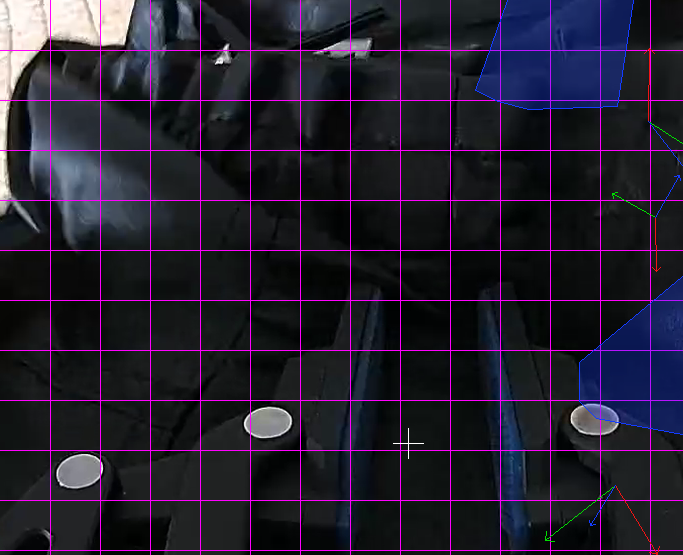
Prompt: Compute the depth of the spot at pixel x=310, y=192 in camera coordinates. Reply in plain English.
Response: I'd say 5.0 inches.

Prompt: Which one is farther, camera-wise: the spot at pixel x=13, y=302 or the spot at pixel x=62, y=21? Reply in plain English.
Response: The spot at pixel x=62, y=21, by depth.

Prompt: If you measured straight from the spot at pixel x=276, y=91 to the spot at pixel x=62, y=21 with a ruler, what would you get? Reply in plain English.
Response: Straight line: 9.6 inches.

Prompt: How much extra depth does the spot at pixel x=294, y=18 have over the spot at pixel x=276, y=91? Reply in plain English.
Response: Depth difference is 2.2 inches.

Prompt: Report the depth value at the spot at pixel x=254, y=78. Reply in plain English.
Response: Somewhere near 5.3 inches.

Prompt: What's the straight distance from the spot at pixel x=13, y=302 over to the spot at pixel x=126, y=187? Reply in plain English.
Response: Roughly 1.6 inches in a straight line.

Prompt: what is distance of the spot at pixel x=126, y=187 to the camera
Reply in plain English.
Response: The camera is 5.4 inches from the spot at pixel x=126, y=187.

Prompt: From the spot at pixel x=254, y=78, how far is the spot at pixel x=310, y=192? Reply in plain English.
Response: That's roughly 1.2 inches.

